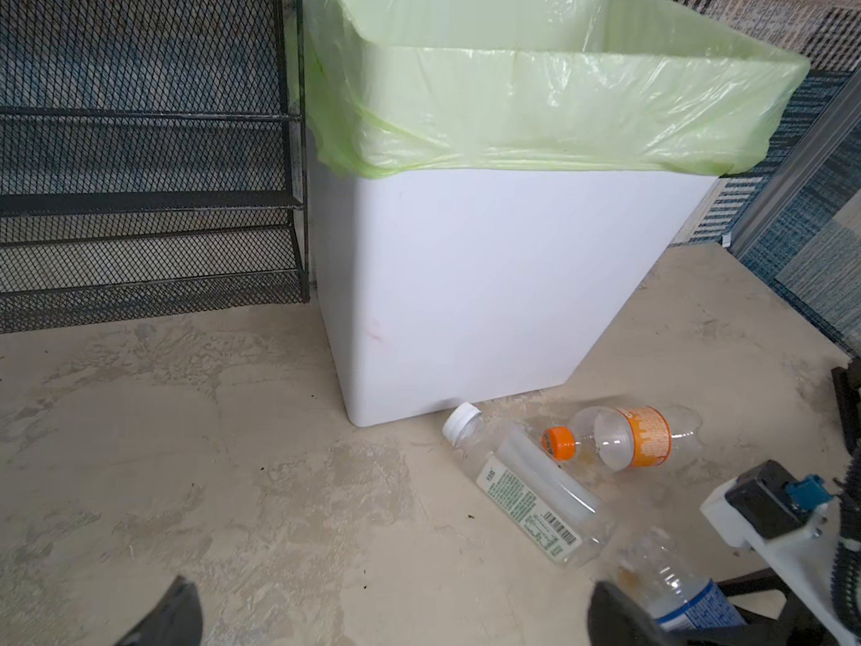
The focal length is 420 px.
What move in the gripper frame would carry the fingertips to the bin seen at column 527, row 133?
right 76 mm; up 90 mm; forward 192 mm
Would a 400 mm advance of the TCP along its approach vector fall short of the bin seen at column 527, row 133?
no
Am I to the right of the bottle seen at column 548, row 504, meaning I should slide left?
no
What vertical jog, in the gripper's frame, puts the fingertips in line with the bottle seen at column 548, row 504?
down 165 mm
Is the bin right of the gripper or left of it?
right
